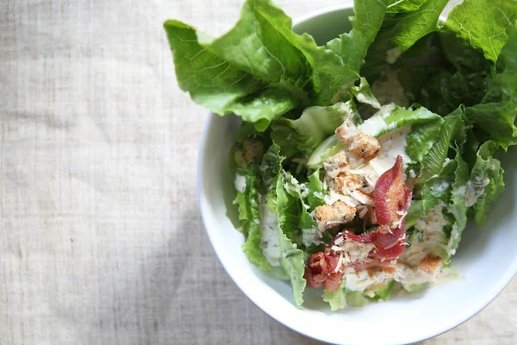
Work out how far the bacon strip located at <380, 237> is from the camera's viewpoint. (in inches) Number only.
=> 17.1
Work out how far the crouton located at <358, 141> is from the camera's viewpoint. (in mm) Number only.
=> 437
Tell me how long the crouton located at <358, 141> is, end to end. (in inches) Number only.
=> 1.0
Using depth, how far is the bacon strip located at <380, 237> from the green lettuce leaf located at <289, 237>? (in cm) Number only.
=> 5.1
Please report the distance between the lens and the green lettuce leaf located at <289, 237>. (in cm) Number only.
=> 45.0
